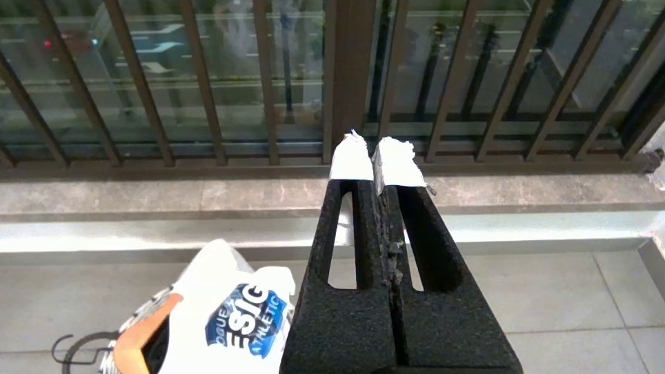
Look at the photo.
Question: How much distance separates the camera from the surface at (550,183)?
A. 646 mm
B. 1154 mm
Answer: B.

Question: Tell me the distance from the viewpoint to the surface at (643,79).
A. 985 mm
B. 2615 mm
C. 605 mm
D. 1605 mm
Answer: A.

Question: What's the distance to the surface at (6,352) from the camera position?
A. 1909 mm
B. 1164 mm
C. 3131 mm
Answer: B.

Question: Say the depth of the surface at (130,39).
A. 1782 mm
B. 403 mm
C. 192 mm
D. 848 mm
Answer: D.

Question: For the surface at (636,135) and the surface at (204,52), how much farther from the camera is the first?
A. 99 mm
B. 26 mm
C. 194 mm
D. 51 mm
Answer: C.

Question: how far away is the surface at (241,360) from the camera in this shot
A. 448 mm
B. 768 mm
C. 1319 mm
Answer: B.

